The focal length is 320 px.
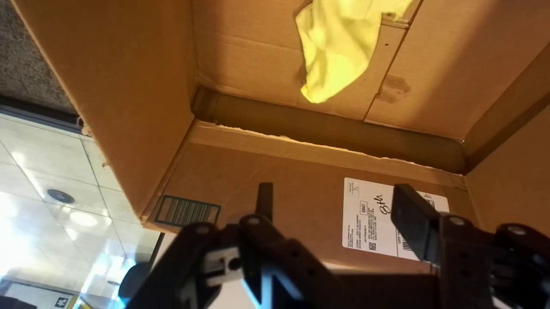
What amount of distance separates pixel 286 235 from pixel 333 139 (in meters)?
0.198

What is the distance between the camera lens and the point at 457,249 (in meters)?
0.097

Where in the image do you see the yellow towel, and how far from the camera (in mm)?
[339,47], 419 mm

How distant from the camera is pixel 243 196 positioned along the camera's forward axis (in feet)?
1.309

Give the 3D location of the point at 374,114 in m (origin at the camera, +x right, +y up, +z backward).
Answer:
(0.167, 0.070, -0.530)

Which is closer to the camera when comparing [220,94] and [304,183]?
[304,183]

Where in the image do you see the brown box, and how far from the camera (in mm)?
[266, 159], 434 mm

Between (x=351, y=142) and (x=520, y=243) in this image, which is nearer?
(x=520, y=243)

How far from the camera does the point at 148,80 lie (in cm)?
30.9

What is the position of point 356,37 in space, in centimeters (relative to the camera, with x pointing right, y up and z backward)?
(10.6, 15.6, -41.2)

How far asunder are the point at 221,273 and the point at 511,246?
0.340ft

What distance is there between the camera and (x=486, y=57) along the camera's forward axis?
424 millimetres

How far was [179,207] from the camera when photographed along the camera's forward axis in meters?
0.382

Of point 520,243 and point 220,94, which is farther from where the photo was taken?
point 220,94

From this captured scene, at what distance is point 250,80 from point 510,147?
382 millimetres

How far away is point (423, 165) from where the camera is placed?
511 millimetres

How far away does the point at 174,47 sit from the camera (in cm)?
35.9

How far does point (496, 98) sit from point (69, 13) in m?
0.537

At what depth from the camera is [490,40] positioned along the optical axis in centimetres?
40.5
